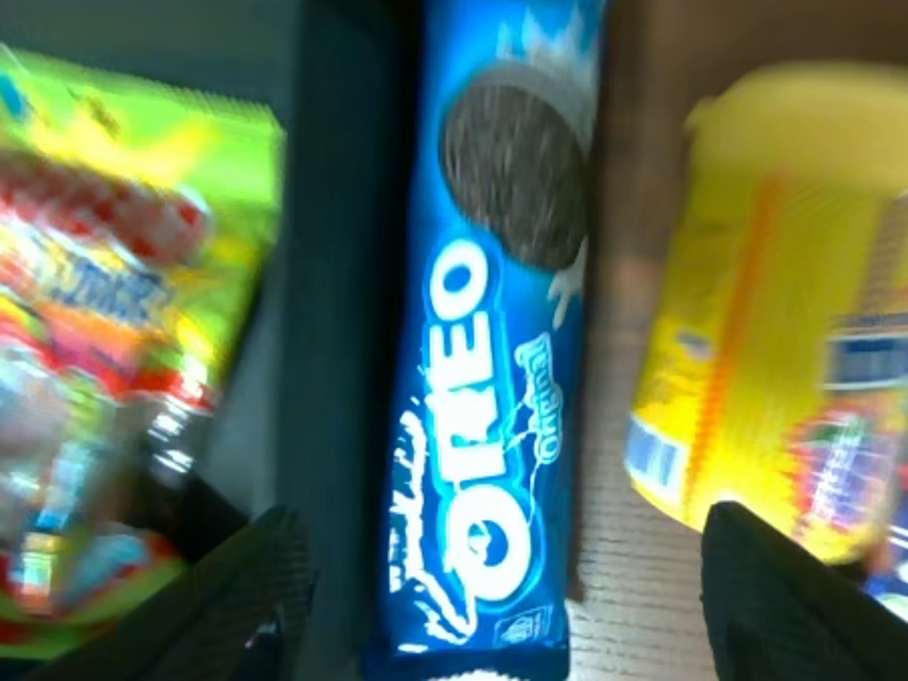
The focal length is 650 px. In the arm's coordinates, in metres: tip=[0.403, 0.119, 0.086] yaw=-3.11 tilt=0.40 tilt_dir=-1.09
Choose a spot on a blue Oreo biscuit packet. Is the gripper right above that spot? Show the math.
Blue Oreo biscuit packet: pixel (491, 342)
Where the gripper would land: (545, 442)
Gap right in the image ≈ -0.012 m
Gap up in the image ≈ 0.025 m
Image right, in the arm's axes = (cos(yaw), sin(yaw)) = (cos(-3.11), sin(-3.11)) = (-1.000, -0.032)
Image up, in the arm's axes = (-sin(yaw), cos(yaw)) = (0.032, -1.000)
Move = gap right * image right + gap up * image up = -0.012 * (-1.000, -0.032) + 0.025 * (0.032, -1.000) = (0.013, -0.025) m
New position = tip + move = (0.403, 0.119) + (0.013, -0.025) = (0.416, 0.094) m
Distance to move = sqrt(0.013^2 + (-0.025)^2) = 0.028 m
Lined up (within 0.02 m)? 0.028 >= 0.02, so no
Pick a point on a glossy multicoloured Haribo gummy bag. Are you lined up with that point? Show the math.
Glossy multicoloured Haribo gummy bag: pixel (75, 185)
Where the gripper would land: (545, 442)
Gap right in the image ≈ -0.148 m
Gap up in the image ≈ 0.068 m
Image right, in the arm's axes = (cos(yaw), sin(yaw)) = (cos(-3.11), sin(-3.11)) = (-1.000, -0.032)
Image up, in the arm's axes = (-sin(yaw), cos(yaw)) = (0.032, -1.000)
Move = gap right * image right + gap up * image up = -0.148 * (-1.000, -0.032) + 0.068 * (0.032, -1.000) = (0.150, -0.063) m
New position = tip + move = (0.403, 0.119) + (0.150, -0.063) = (0.553, 0.056) m
Distance to move = sqrt(0.150^2 + (-0.063)^2) = 0.163 m
Lined up (within 0.02 m)? 0.163 >= 0.02, so no
